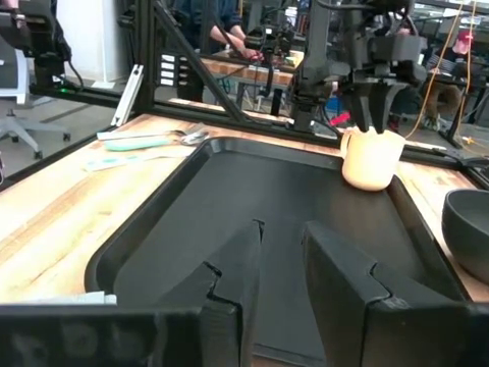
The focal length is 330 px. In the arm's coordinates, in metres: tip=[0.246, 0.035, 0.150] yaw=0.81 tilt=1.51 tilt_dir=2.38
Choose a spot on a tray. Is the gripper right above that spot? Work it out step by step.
Tray: pixel (243, 181)
Going straight down, the gripper lands: below the picture
Error right in the picture ~ -0.017 m
Error up in the picture ~ 0.387 m
Picture right, in the arm's axes = (cos(yaw), sin(yaw)) = (cos(0.81), sin(0.81)) = (0.689, 0.724)
Picture up, in the arm's axes = (-sin(yaw), cos(yaw)) = (-0.724, 0.689)
Move = error right * picture right + error up * picture up = -0.017 * (0.689, 0.724) + 0.387 * (-0.724, 0.689) = (-0.292, 0.254) m
Goal = tip + move = (0.246, 0.035) + (-0.292, 0.254) = (-0.046, 0.289) m
Distance to move = sqrt((-0.292)**2 + 0.254**2) = 0.387 m
Lined up (within 0.02 m)? 0.387 >= 0.02, so no
